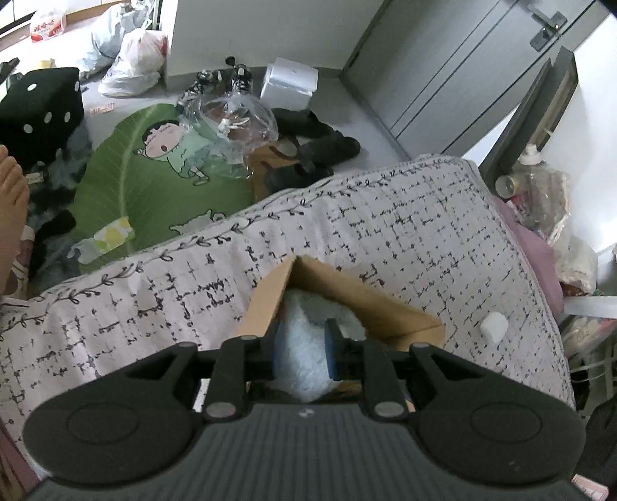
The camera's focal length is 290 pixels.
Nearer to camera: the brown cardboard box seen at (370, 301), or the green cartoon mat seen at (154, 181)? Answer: the brown cardboard box
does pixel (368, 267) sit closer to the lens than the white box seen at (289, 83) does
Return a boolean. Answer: true
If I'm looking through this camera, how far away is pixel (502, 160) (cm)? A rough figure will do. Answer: roughly 57 centimetres
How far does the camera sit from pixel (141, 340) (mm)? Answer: roughly 219 millimetres
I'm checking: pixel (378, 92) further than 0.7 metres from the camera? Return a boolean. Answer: true
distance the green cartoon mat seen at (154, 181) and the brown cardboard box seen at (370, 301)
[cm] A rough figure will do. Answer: roughly 77 centimetres
